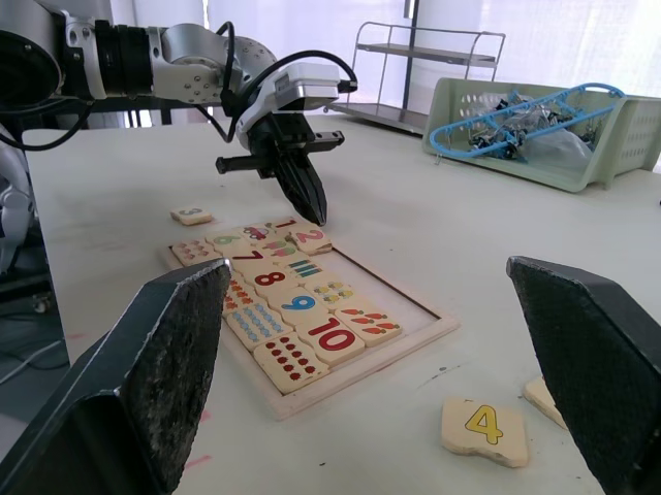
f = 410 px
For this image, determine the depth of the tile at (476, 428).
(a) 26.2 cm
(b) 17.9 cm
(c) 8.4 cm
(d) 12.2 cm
b
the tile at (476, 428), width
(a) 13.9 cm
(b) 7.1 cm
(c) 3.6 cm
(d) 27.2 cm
c
